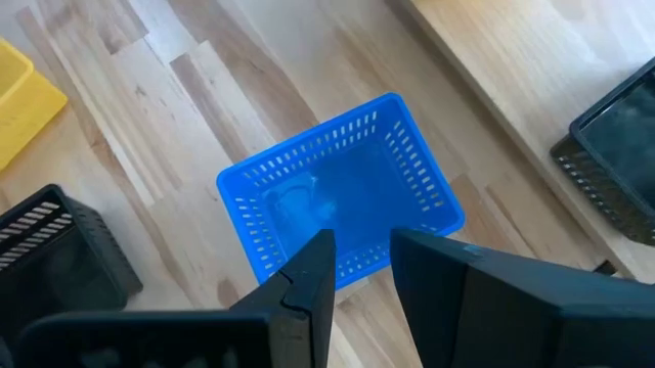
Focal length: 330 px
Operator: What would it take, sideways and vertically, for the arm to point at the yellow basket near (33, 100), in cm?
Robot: Left 27.2 cm, up 2.4 cm
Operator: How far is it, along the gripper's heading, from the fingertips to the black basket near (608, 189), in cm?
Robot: 10.8 cm
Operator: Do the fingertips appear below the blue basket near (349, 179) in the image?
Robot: Yep
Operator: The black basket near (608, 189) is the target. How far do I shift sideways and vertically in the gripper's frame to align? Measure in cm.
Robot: Right 17.0 cm, down 2.3 cm
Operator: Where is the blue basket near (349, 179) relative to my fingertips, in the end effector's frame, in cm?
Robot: Right 0.3 cm, down 4.5 cm, forward 18.9 cm
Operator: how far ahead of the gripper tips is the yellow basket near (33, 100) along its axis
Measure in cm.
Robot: 19.7 cm
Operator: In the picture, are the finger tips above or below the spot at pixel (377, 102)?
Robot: Below
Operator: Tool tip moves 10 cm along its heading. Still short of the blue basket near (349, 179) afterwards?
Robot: Yep
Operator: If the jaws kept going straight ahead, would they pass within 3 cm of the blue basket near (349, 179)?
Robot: Nope
